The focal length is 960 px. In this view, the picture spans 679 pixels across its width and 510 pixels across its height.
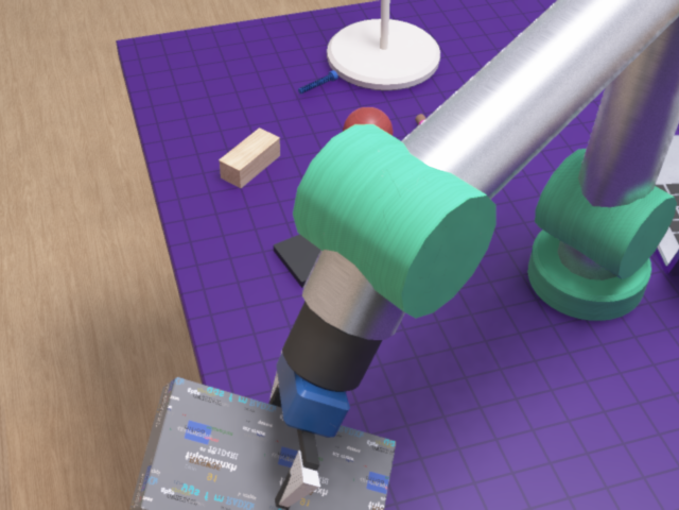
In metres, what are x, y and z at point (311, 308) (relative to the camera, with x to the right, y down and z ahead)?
(-0.018, 0.034, 0.611)

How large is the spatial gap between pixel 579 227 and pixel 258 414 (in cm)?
36.9

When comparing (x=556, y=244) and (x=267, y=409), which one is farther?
(x=556, y=244)

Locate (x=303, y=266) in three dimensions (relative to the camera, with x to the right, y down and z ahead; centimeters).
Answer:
(-3.6, 1.1, 96.3)

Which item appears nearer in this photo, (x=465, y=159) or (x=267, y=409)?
(x=465, y=159)

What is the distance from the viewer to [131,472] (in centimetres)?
162.4

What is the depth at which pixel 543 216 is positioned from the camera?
90.2 cm

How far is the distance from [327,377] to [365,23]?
74.6 cm

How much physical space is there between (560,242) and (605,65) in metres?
0.314

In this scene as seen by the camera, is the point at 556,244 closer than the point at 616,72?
No

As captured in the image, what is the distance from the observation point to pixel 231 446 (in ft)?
2.163

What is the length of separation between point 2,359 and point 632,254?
129.2 cm

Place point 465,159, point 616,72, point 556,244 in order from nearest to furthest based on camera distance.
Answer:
point 465,159, point 616,72, point 556,244

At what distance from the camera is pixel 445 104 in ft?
2.052

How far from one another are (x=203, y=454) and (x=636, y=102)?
44.5cm

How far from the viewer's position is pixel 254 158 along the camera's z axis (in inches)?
41.44

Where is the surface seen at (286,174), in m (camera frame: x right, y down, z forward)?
(-0.059, -0.090, 1.074)

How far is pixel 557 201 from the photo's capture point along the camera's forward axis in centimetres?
88.6

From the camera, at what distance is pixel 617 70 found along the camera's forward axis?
661mm

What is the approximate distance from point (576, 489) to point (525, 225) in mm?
315

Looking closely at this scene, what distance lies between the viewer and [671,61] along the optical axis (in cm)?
75.9

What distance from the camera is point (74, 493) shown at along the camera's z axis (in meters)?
1.593

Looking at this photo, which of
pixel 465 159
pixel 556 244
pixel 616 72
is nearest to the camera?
pixel 465 159
